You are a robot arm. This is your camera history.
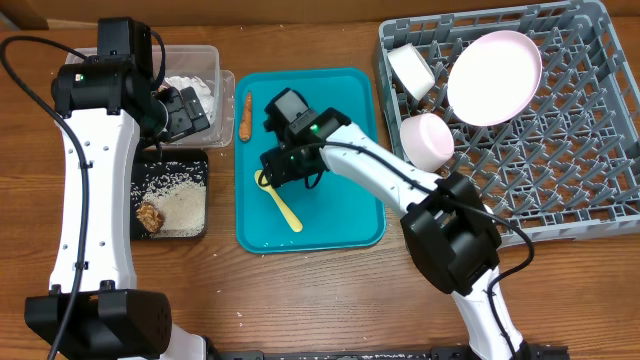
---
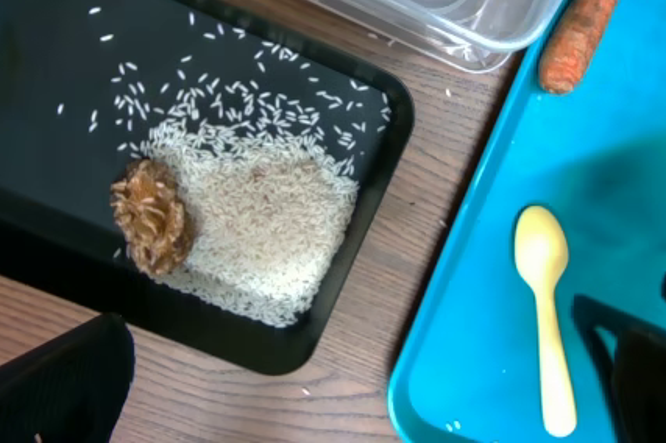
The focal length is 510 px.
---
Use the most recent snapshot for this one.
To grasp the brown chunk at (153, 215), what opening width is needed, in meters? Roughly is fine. 0.04
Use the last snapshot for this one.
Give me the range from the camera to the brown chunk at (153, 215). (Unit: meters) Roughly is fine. 0.29
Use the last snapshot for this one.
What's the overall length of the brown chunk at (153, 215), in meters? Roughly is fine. 0.07
